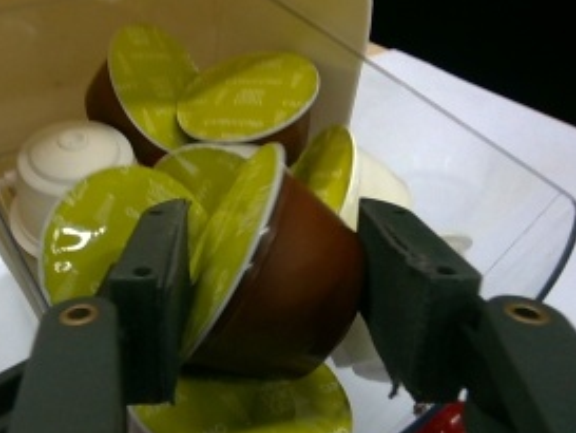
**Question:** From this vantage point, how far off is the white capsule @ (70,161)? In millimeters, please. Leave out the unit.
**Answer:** 137

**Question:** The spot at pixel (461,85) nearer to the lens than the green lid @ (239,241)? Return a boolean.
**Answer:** False

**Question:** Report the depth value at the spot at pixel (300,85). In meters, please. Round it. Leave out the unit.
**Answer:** 0.16

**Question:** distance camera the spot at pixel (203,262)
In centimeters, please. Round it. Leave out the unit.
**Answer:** 9

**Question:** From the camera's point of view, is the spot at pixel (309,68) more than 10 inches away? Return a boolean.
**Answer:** False

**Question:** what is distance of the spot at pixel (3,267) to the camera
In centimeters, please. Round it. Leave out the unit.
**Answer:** 28

